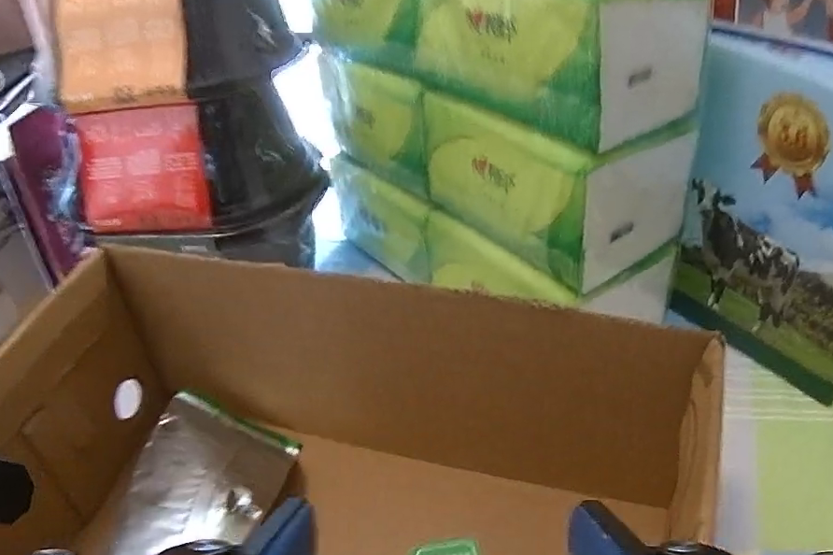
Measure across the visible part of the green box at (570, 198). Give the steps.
Real size ~ 15.3 cm
Opposite edges: (428, 184), (684, 210)
Size in pixels = sqrt((684 - 428)**2 + (210 - 184)**2) = 257 px
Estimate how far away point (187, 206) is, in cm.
43.1
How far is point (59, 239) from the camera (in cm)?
51.1
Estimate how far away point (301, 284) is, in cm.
32.8
